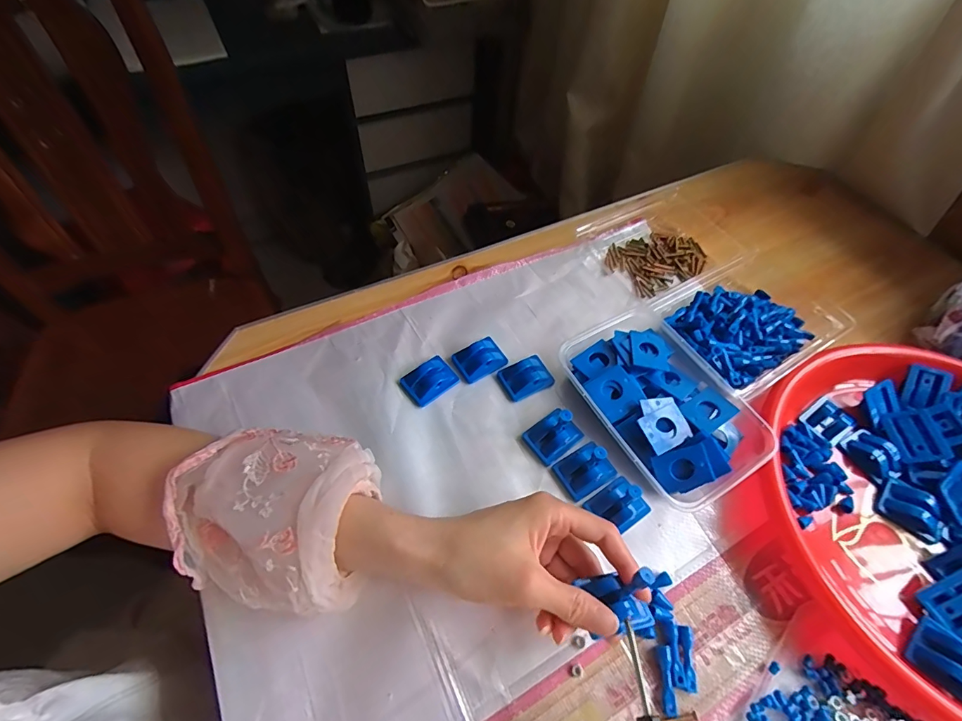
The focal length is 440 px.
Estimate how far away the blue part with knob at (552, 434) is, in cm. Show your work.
Edge pixels: (529, 448), (571, 413)
Real span ≈ 4.5 cm
Span in the image = √((571 - 529)² + (448 - 413)²) = 55 px
Distance = focal length × real span / span in the image = 440 × 4.5 / 55 = 36.0 cm
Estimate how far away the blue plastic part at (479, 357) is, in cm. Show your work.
Edge pixels: (458, 371), (499, 348)
Real span ≈ 4.4 cm
Span in the image = √((499 - 458)² + (371 - 348)²) = 47 px
Distance = focal length × real span / span in the image = 440 × 4.4 / 47 = 41.2 cm
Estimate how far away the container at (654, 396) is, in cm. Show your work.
Edge pixels: (603, 324), (734, 486)
Real span ≈ 18.2 cm
Span in the image = √((734 - 603)² + (486 - 324)²) = 208 px
Distance = focal length × real span / span in the image = 440 × 18.2 / 208 = 38.5 cm
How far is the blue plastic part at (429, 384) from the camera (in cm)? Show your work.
Edge pixels: (407, 396), (449, 366)
Real span ≈ 4.6 cm
Span in the image = √((449 - 407)² + (396 - 366)²) = 52 px
Distance = focal length × real span / span in the image = 440 × 4.6 / 52 = 38.9 cm
